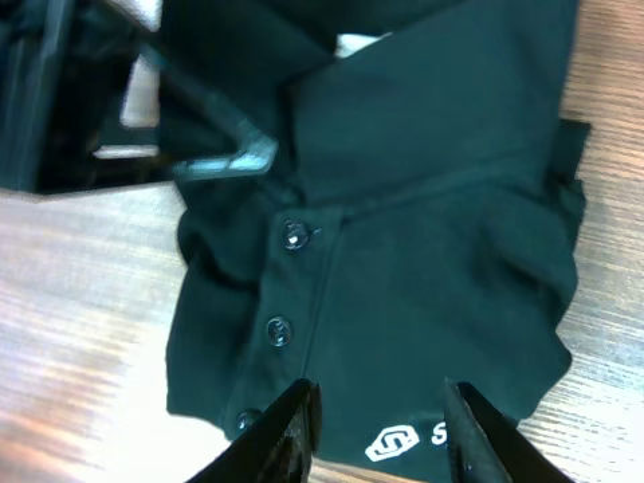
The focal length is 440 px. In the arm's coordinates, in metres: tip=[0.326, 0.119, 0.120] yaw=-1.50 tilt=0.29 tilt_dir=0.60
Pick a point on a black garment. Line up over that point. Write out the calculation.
Black garment: at (381, 281)
Where the gripper would land: (415, 284)
Offset right in the picture ≈ -0.015 m
Offset up in the picture ≈ 0.001 m
Picture right, in the arm's axes = (cos(yaw), sin(yaw)) = (cos(-1.50), sin(-1.50)) = (0.071, -0.997)
Picture up, in the arm's axes = (-sin(yaw), cos(yaw)) = (0.997, 0.071)
Move = offset right · picture right + offset up · picture up = -0.015 · (0.071, -0.997) + 0.001 · (0.997, 0.071) = (0.000, 0.015) m
Goal = tip + move = (0.326, 0.119) + (0.000, 0.015) = (0.326, 0.134) m
Length of the move = √(0.000² + 0.015²) = 0.015 m
Lined up already (within 0.02 m)? 0.015 < 0.02, so yes
